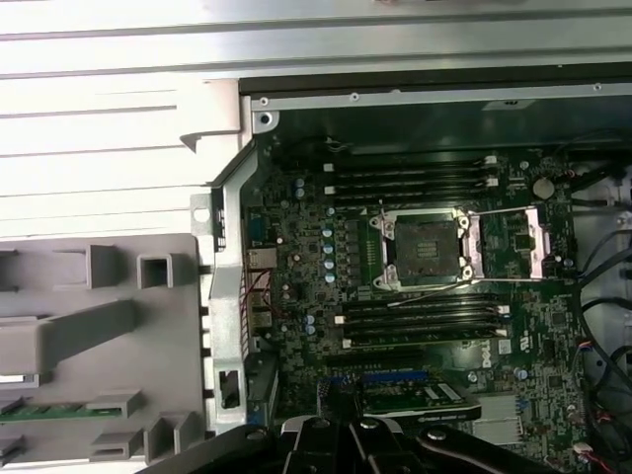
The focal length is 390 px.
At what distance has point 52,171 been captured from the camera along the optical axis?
37.8 cm

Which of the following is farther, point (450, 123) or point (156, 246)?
point (156, 246)

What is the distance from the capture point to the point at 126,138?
38.0cm

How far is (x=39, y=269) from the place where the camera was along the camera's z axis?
14.55 inches

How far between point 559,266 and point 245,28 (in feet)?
1.247

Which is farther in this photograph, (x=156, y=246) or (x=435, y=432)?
(x=156, y=246)

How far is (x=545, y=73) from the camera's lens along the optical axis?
0.705 feet

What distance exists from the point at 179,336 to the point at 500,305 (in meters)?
0.298

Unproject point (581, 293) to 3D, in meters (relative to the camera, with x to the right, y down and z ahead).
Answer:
(0.242, 0.047, 0.352)

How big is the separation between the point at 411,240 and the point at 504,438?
20.1cm

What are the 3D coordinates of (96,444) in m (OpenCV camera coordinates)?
(-0.194, 0.180, 0.343)

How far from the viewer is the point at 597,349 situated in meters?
0.350

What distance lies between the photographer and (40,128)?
1.244ft

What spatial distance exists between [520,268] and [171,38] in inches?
15.93

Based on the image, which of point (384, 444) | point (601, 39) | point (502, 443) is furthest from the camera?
point (601, 39)

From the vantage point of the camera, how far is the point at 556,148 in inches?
14.37

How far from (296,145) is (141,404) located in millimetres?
280

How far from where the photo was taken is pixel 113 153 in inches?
14.93

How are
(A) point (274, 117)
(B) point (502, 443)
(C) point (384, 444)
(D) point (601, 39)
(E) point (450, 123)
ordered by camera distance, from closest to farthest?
1. (C) point (384, 444)
2. (A) point (274, 117)
3. (E) point (450, 123)
4. (B) point (502, 443)
5. (D) point (601, 39)

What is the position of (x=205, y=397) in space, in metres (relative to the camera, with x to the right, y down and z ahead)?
(-0.105, 0.149, 0.375)

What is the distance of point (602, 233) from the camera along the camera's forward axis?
38.1cm

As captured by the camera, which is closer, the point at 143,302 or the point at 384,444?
the point at 384,444

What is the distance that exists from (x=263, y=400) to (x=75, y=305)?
0.231 meters
